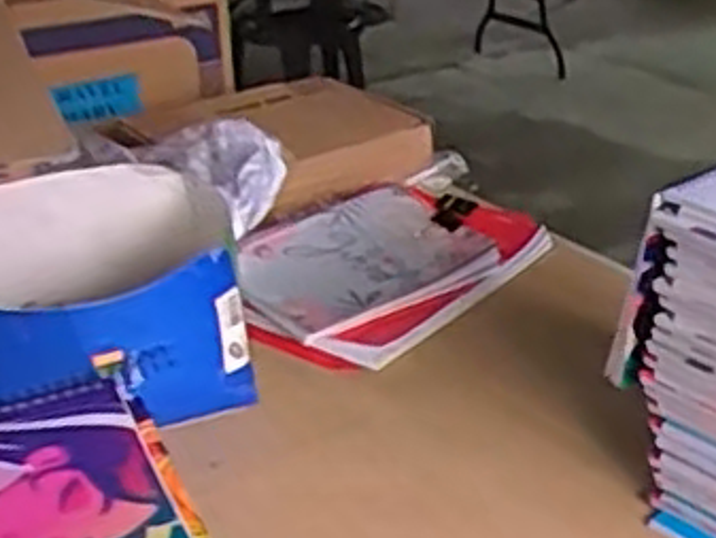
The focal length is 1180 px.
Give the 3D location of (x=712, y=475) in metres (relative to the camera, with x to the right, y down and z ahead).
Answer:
(0.231, 0.135, 0.751)

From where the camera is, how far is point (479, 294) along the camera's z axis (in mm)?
1124

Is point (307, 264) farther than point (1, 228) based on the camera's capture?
Yes

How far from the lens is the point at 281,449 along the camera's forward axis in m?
0.902

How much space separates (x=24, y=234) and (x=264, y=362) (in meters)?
0.227

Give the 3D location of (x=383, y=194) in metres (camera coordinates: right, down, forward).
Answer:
(0.028, -0.078, 1.247)

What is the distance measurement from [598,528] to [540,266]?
1.307 ft

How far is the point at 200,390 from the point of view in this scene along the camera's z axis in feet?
3.084

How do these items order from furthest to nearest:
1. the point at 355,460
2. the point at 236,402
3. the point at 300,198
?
1. the point at 300,198
2. the point at 236,402
3. the point at 355,460

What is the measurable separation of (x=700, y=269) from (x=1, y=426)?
40.1 cm

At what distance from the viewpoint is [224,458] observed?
909mm

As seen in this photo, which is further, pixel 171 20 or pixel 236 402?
pixel 171 20

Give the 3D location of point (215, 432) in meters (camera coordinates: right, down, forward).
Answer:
(-0.109, 0.127, 0.938)

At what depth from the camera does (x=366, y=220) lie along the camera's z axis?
120.6 cm

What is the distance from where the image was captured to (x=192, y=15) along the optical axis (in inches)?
66.73

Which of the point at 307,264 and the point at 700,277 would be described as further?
the point at 307,264

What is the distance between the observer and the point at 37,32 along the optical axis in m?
1.571

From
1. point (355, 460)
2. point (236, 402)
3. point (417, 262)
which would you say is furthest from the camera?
point (417, 262)

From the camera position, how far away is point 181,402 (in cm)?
93.5

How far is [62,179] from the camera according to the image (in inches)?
40.94

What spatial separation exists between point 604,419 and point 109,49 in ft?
3.115

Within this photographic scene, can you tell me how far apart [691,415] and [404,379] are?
1.013ft

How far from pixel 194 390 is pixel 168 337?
73 mm
